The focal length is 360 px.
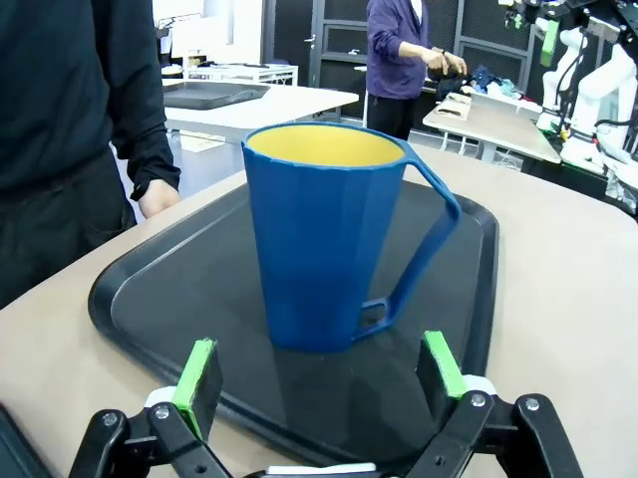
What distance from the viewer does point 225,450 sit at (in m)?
0.153

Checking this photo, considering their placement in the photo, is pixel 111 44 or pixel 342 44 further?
pixel 342 44

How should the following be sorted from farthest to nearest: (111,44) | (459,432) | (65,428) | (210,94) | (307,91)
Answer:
(307,91)
(210,94)
(111,44)
(65,428)
(459,432)

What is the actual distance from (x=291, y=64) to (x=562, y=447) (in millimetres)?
5430

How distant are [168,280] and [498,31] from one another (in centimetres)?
465.9

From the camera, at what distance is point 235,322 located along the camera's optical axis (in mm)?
225

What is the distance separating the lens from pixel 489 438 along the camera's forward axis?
0.295 ft

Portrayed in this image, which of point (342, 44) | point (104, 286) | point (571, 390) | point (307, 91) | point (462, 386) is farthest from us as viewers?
point (342, 44)

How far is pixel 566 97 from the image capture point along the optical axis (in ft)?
5.559

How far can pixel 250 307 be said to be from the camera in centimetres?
23.9

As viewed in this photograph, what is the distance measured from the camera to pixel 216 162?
288.2cm

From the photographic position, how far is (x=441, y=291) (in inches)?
10.42

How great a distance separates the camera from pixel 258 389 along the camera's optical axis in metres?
0.183

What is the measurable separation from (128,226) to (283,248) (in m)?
0.291

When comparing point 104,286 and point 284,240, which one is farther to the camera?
point 104,286

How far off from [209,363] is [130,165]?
36.9 cm

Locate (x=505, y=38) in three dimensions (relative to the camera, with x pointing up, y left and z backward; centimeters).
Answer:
(248.0, -224.5, -339.9)

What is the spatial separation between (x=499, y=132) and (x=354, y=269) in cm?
155.6

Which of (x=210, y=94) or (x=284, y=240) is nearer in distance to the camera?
(x=284, y=240)

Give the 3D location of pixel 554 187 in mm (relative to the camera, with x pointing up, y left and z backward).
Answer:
(99, -404, -520)

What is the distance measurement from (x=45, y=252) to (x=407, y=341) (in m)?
0.306

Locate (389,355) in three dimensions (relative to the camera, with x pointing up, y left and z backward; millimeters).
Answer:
(-66, -43, -210)

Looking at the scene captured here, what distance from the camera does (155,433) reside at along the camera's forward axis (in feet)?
0.284
